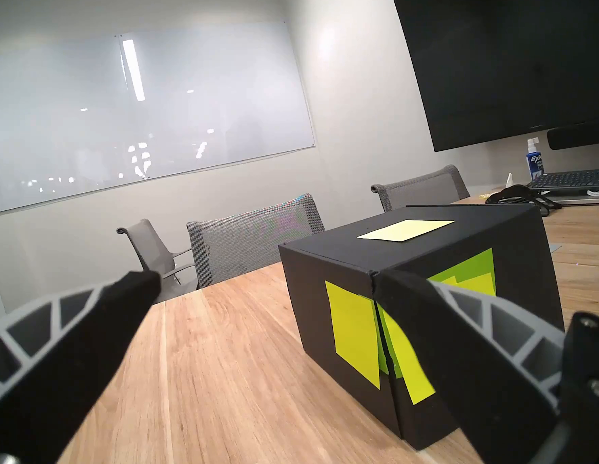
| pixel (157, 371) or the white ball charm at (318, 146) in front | not in view |
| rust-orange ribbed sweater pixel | not found |
